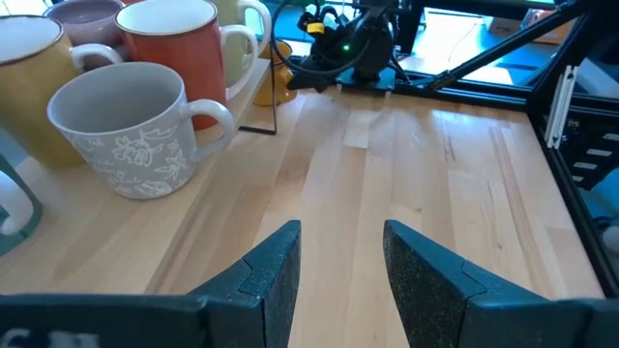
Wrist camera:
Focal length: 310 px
Compute the lateral displacement of the teal-sided mug at (20, 204) from the center of the fingertips. Answer in centimeters. Use a full sentence.
=> For the fingers to line up with the teal-sided mug at (20, 204), the hand should shift 22 cm to the left.
How far up or down in the gripper frame must the TCP shift to be aligned with the red-orange mug at (175, 38) in centimeters? Use a full sentence.
=> According to the wrist camera, the red-orange mug at (175, 38) sits relative to the claw's center line at 8 cm up.
side-to-side offset of the red-orange mug at (175, 38) from fingertips
Answer in centimeters. Use a full sentence.
=> To be in line with the red-orange mug at (175, 38), the fingertips should slide 13 cm to the left.
Compute the distance along the gripper's forward axis from the finger tips to the red-orange mug at (175, 38). Answer in centimeters. Use a full sentence.
=> Only counting the approach direction, the red-orange mug at (175, 38) is forward of the fingertip plane by 20 cm.
How far should I advance the hand so its fingertips are level with the teal-sided mug at (20, 204) in centimeters? Use a full sentence.
=> Looking down the gripper's axis, the fingertips are behind the teal-sided mug at (20, 204) by 10 cm.
